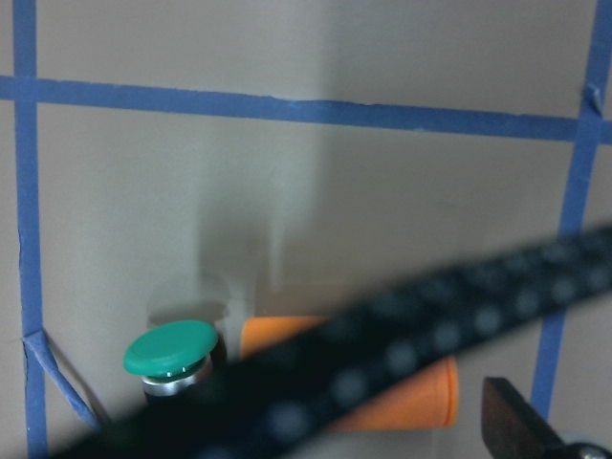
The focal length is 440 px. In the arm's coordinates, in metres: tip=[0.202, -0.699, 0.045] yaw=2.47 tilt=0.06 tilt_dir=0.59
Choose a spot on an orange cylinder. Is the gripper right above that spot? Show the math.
Orange cylinder: pixel (424, 401)
Where the gripper would land: (337, 339)
Gap right in the picture ≈ 0.032 m
Gap up in the picture ≈ -0.009 m
Picture right, in the arm's axes = (cos(yaw), sin(yaw)) = (cos(2.47), sin(2.47)) = (-0.783, 0.622)
Picture up, in the arm's axes = (-sin(yaw), cos(yaw)) = (-0.622, -0.783)
Move = gap right * picture right + gap up * picture up = 0.032 * (-0.783, 0.622) + (-0.009) * (-0.622, -0.783) = (-0.019, 0.027) m
Goal = tip + move = (0.202, -0.699) + (-0.019, 0.027) = (0.183, -0.672) m
Length of the move = sqrt((-0.019)^2 + 0.027^2) = 0.033 m
Lined up (within 0.02 m)? 0.033 >= 0.02, so no
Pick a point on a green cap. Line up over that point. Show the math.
Green cap: pixel (173, 346)
Where the gripper would land: (337, 339)
Gap right in the picture ≈ -0.068 m
Gap up in the picture ≈ 0.008 m
Picture right, in the arm's axes = (cos(yaw), sin(yaw)) = (cos(2.47), sin(2.47)) = (-0.783, 0.622)
Picture up, in the arm's axes = (-sin(yaw), cos(yaw)) = (-0.622, -0.783)
Move = gap right * picture right + gap up * picture up = -0.068 * (-0.783, 0.622) + 0.008 * (-0.622, -0.783) = (0.048, -0.049) m
Goal = tip + move = (0.202, -0.699) + (0.048, -0.049) = (0.250, -0.748) m
Length of the move = sqrt(0.048^2 + (-0.049)^2) = 0.069 m
Lined up before moving (within 0.02 m)? 0.069 >= 0.02, so no
